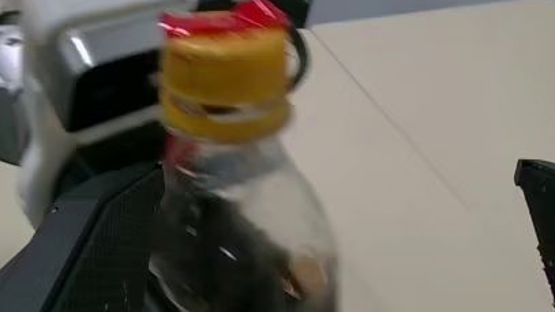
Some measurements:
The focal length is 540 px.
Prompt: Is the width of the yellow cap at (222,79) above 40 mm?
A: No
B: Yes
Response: A

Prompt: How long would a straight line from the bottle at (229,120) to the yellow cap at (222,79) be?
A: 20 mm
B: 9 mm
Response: B

